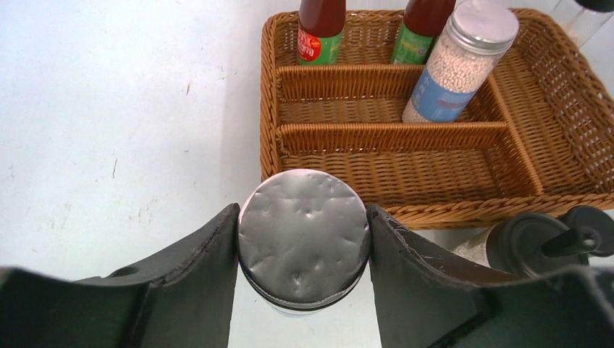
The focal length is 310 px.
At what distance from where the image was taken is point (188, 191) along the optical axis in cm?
35.5

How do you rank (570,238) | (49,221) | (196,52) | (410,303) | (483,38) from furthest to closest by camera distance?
(196,52), (49,221), (483,38), (570,238), (410,303)

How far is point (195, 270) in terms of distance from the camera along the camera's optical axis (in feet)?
0.256

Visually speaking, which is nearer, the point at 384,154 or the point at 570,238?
the point at 570,238

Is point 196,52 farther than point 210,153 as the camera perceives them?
Yes

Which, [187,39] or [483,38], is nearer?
[483,38]

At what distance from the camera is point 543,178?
14.38 inches

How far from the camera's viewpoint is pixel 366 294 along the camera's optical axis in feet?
1.019

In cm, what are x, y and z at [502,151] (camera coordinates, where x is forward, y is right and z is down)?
(35.2, 22.1, -2.7)

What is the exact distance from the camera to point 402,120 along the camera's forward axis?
0.392 meters

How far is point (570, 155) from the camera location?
1.245 feet

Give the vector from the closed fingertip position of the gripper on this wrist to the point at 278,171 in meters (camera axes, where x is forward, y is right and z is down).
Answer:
(0.155, -0.028, -0.021)

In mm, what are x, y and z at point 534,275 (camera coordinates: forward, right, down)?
(218, 160, 71)

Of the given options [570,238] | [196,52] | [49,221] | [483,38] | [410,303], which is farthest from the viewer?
[196,52]

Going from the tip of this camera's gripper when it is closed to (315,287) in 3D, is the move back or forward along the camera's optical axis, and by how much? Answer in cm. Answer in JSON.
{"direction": "back", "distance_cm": 3.2}

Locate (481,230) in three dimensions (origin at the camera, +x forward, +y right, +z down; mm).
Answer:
(344, 192, 62)

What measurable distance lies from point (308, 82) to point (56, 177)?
0.316m

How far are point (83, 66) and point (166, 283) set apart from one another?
1.660 ft

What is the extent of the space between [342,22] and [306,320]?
0.314m

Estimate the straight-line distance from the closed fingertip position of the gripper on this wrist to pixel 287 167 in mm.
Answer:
214

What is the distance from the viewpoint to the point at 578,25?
16.31 inches

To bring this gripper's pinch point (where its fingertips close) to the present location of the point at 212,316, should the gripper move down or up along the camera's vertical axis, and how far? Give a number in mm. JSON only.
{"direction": "down", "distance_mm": 24}

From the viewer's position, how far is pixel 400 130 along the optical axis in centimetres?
33.4

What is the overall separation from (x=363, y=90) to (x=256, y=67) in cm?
15.9

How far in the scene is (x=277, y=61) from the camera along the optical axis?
1.428 feet

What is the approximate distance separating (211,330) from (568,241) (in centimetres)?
22.3

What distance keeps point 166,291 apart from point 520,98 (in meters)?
0.498
